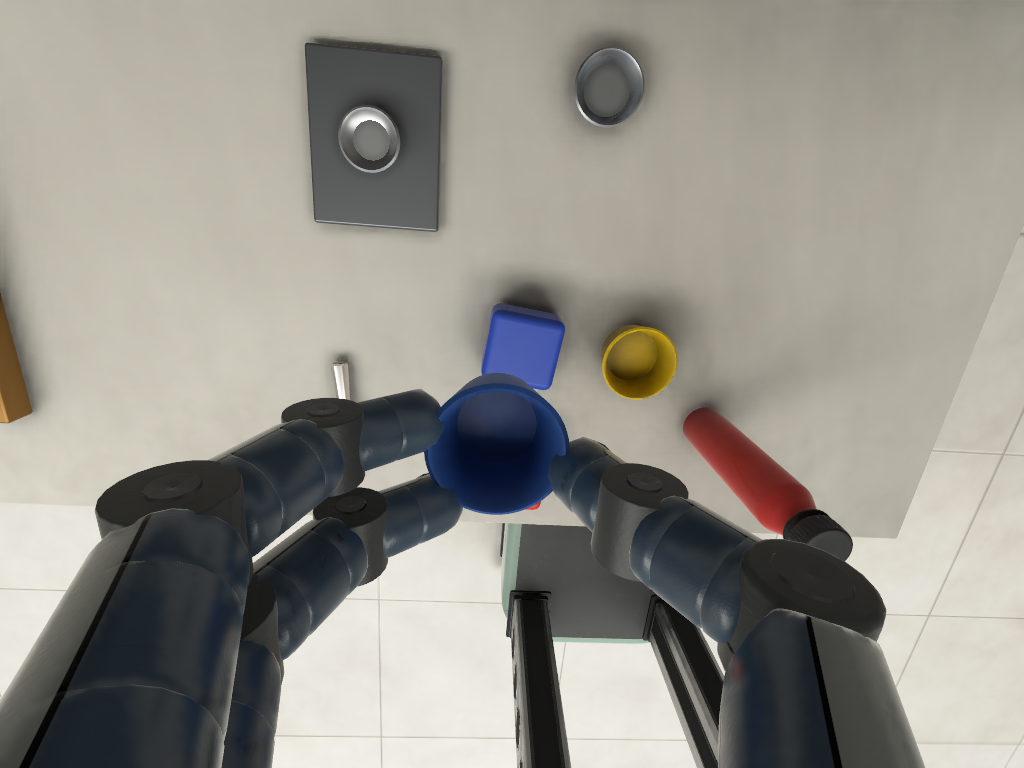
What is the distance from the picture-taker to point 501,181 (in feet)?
1.036

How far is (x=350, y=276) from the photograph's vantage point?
0.332 meters

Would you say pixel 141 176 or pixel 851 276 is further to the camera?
pixel 851 276

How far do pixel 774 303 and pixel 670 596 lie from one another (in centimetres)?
32.2

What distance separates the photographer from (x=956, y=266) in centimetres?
34.7

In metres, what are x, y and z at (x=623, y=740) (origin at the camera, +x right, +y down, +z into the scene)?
(0.402, 1.285, 1.736)

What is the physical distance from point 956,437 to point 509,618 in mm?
1358

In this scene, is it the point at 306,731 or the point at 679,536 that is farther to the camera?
the point at 306,731

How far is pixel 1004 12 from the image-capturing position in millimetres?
296

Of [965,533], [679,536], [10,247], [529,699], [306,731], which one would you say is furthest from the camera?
[306,731]

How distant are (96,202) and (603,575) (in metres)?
1.140

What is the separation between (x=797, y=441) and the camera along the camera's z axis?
0.390 metres

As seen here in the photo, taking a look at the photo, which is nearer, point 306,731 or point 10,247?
point 10,247

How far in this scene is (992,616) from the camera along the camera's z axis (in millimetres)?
1611

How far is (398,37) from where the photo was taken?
0.287m

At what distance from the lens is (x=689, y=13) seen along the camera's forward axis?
0.289m

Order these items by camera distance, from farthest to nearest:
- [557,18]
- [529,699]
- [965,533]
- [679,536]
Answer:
[965,533], [529,699], [557,18], [679,536]

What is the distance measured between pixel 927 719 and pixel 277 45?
2648mm

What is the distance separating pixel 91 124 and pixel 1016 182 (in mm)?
604

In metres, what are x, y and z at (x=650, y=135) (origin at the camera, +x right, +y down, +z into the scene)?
(0.089, -0.160, 0.310)

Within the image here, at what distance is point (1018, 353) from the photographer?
1.297m

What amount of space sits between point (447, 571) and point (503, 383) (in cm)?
147.0

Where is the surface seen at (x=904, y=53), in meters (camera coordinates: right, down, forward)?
(0.245, -0.207, 0.301)
